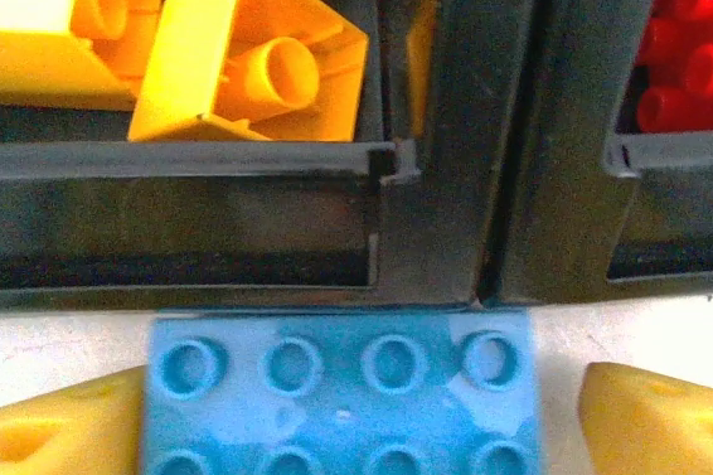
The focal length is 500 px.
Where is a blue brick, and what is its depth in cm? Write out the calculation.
Pixel: (401, 411)
Edges: (146, 409), (537, 409)
Span in pixels = 537 − 146 = 391 px
Real span ≈ 6.1 cm
Depth = focal length × real span ÷ span in pixels = 500 × 6.1 ÷ 391 = 7.8 cm
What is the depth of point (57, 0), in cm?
7.8
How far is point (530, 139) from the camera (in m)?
0.05
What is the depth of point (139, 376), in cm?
8.4
